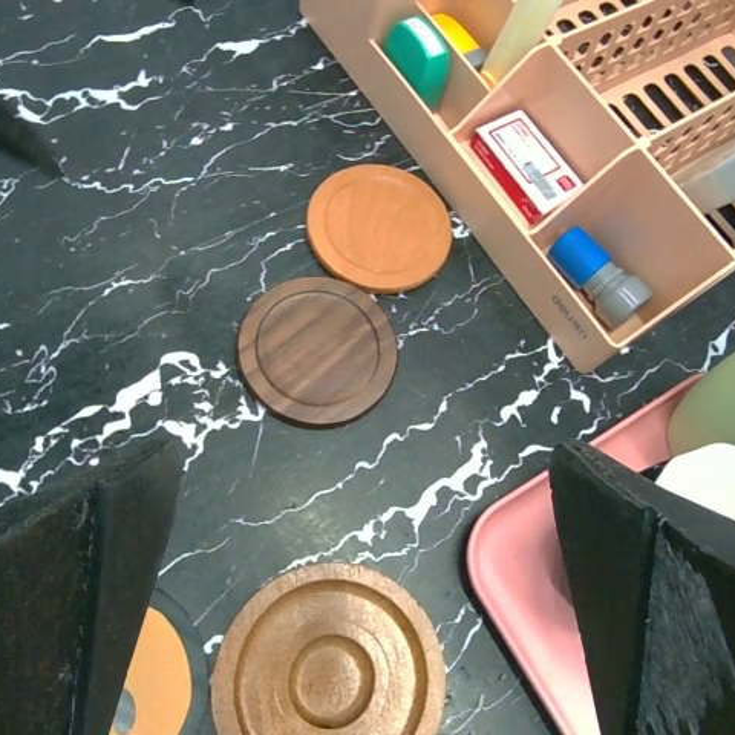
Pick the one closer to the gripper's fingertips: the plain orange-brown coaster at pixel (378, 230) or the pink tray at pixel (515, 555)? The pink tray
Left or right: which way does the dark brown coaster at pixel (316, 340) travel to reach the pink tray at pixel (515, 555) in this shot? Right
Which direction on screen, down or up, brings the pink tray at pixel (515, 555) to the dark brown coaster at pixel (316, 340)? Up
